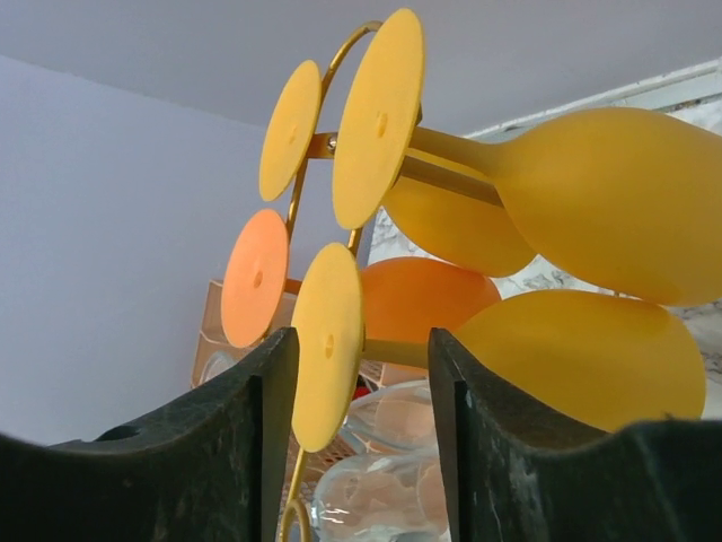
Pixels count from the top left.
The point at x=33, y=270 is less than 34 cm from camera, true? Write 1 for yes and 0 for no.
0
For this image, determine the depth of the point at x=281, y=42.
about 53.2 cm
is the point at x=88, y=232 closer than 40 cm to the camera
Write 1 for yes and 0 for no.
0
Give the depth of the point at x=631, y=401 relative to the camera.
about 18.9 cm
